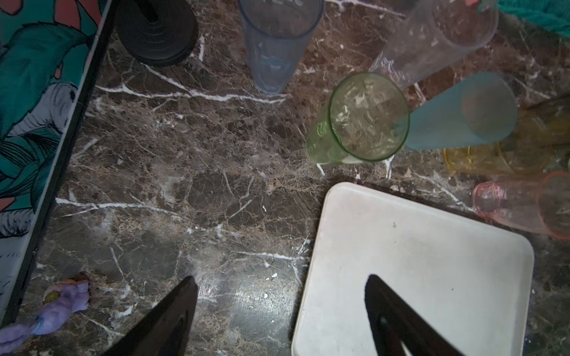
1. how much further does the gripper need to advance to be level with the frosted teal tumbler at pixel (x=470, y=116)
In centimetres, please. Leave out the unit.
17.2
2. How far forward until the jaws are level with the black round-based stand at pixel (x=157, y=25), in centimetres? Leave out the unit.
28.8
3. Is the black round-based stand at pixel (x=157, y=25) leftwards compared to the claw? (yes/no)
yes
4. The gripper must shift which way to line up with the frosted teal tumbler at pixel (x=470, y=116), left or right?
right
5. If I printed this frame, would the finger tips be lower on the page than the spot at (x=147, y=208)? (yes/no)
yes
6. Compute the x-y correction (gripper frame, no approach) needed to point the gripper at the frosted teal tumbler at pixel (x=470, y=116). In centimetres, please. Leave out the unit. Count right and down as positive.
(22.1, -3.8)
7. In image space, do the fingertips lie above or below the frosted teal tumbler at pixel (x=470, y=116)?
below
